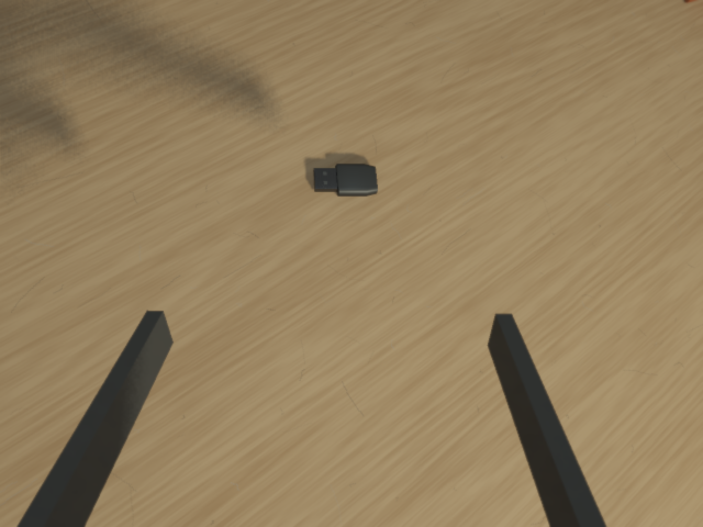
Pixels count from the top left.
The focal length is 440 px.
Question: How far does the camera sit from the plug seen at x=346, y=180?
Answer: around 229 mm

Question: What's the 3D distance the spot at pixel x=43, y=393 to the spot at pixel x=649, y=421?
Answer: around 292 mm

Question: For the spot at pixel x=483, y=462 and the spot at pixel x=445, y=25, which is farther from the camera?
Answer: the spot at pixel x=445, y=25

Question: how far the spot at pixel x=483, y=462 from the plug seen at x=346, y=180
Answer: around 155 mm

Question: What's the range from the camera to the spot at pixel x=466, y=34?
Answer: around 278 mm

